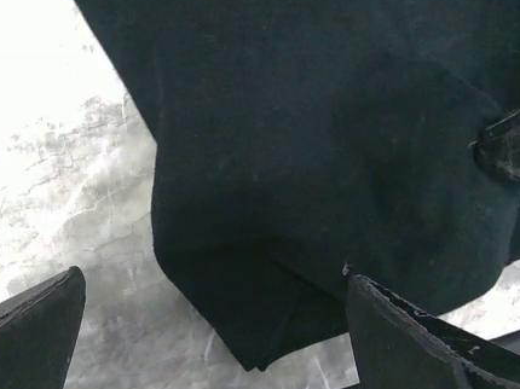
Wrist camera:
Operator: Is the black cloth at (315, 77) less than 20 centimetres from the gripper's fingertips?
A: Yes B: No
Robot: A
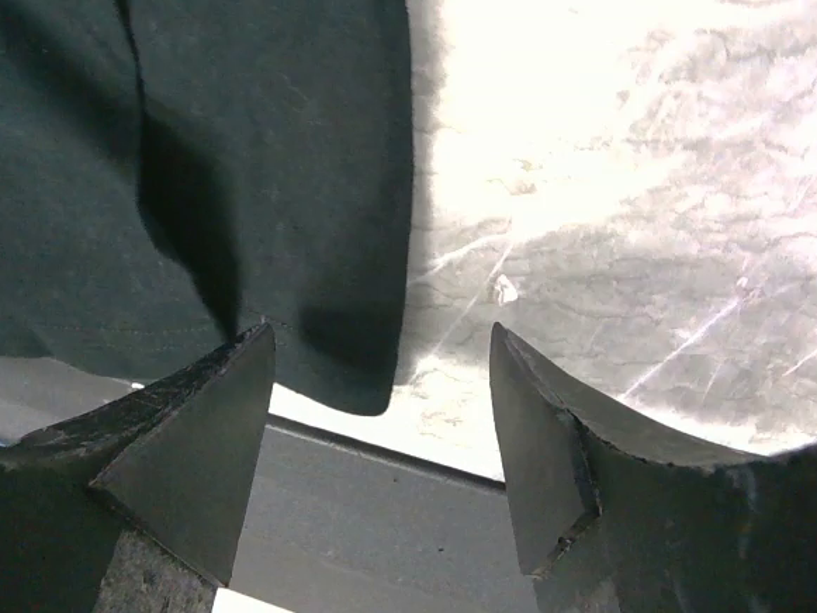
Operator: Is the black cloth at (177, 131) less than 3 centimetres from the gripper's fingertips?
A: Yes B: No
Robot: B
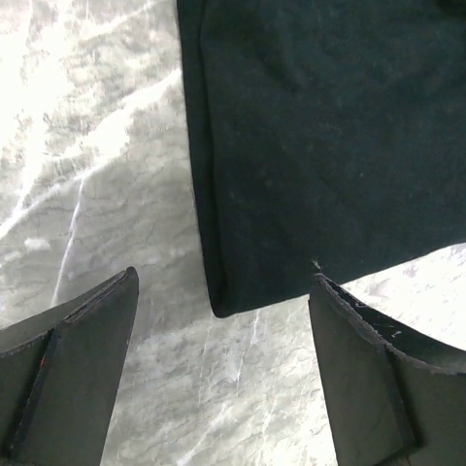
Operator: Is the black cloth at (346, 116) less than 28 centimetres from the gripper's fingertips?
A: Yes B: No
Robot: A
